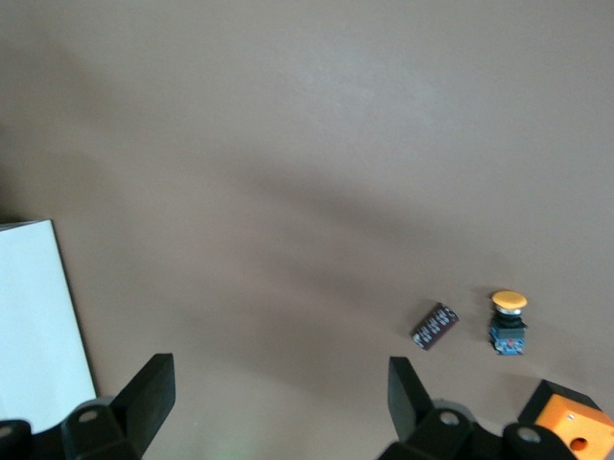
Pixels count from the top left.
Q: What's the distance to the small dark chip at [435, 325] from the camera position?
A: approximately 19.2in
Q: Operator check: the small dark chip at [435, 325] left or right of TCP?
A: right
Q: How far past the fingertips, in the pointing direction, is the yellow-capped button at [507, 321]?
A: approximately 11.8in
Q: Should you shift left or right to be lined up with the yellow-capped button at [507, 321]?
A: right
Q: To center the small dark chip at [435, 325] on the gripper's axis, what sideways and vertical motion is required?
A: 7.1in right, 4.0in down
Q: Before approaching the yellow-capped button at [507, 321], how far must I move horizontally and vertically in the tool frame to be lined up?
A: 10.6in right, 3.6in down
